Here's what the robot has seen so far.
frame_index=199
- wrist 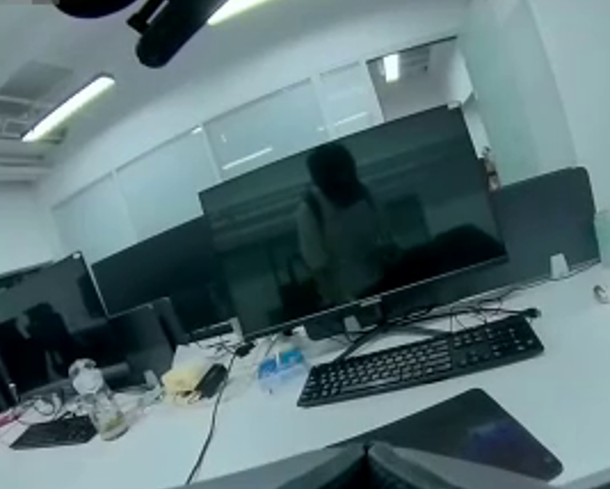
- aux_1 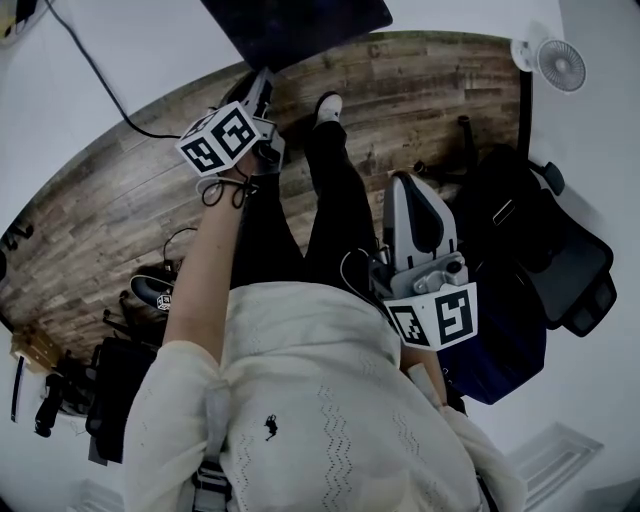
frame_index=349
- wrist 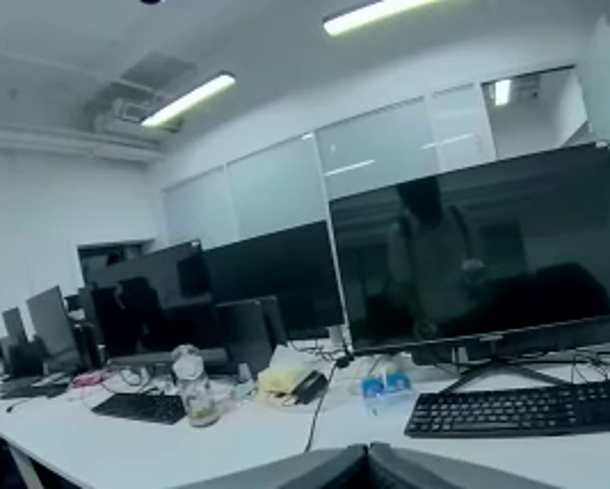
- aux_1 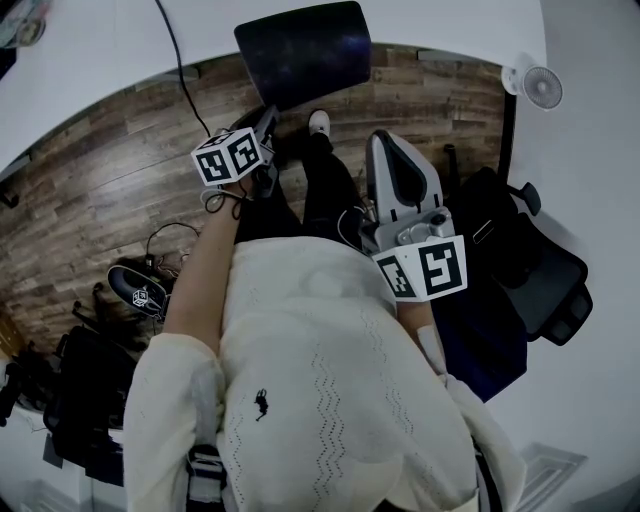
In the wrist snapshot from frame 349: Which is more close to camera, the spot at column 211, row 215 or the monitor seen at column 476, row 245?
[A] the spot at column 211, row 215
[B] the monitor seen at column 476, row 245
B

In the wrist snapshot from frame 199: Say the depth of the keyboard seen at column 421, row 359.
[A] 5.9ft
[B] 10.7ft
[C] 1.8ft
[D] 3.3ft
C

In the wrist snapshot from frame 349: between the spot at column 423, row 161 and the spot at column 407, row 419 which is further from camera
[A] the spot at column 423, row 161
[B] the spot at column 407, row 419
A

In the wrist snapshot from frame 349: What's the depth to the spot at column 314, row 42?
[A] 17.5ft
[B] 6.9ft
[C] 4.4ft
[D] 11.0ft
D

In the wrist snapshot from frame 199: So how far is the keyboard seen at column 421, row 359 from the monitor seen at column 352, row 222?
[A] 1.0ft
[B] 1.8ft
A

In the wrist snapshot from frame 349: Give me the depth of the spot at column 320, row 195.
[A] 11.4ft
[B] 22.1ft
A

